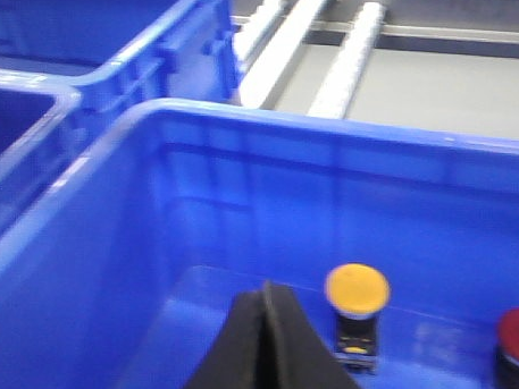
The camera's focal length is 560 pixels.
A gripper closing on the yellow button seen at (356, 288) needs an opening of about 3.9 cm.
